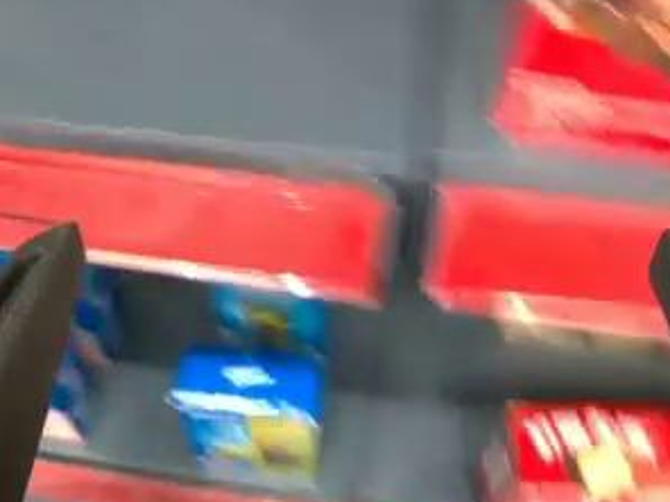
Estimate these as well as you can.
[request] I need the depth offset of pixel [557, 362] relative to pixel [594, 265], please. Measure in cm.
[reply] Pixel [557, 362] sits 37.7 centimetres further back.
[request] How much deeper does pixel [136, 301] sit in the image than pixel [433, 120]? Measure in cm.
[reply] Depth difference is 36.5 centimetres.
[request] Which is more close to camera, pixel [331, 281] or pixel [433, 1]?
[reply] That's pixel [331, 281].
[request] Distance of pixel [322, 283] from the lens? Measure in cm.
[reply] That's 24.5 centimetres.
